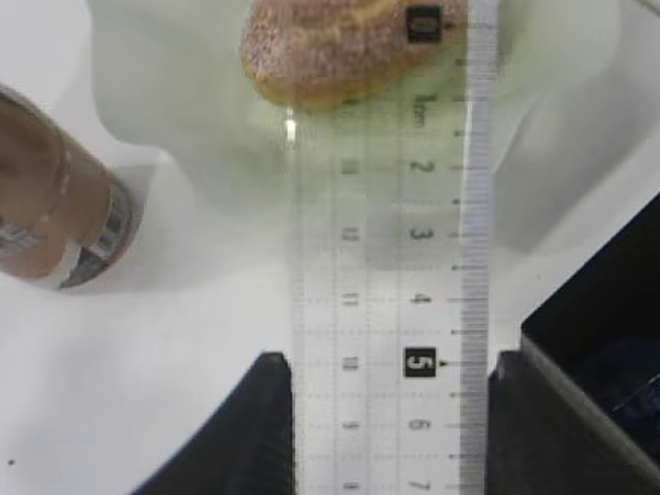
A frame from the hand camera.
Work out how far point [67, 84] is from the camera's viewpoint. Give it in cm. Format: JSON Answer: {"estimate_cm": 37.6}
Find which of point [527, 150] and point [206, 466] lies farther from the camera. Format: JSON Answer: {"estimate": "point [527, 150]"}
does point [383, 480] exceed 23 centimetres in distance from the camera
Format: JSON Answer: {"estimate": false}
Taking depth into account, what's the distance between point [67, 84] and point [512, 168]? Give it in cm. Format: JSON Answer: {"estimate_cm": 22.1}
